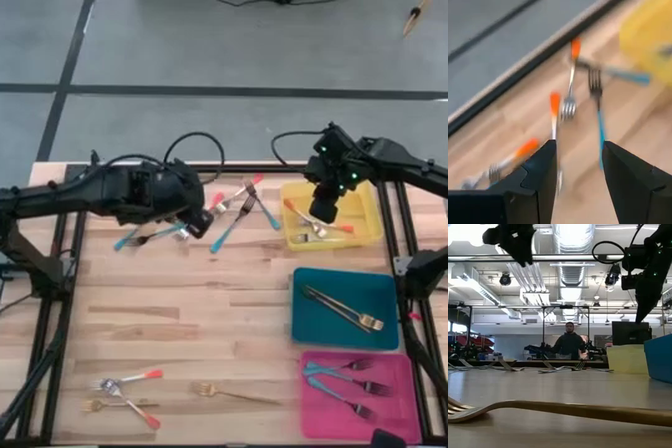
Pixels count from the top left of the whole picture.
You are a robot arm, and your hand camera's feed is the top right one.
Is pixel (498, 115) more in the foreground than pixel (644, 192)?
no
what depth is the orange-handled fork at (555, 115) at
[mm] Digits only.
400
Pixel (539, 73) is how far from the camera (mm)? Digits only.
439
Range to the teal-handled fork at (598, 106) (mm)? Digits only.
393
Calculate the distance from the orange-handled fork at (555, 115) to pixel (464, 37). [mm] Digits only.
1580
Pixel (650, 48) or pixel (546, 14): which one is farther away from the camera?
pixel (546, 14)
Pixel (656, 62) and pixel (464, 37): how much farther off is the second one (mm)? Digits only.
1230
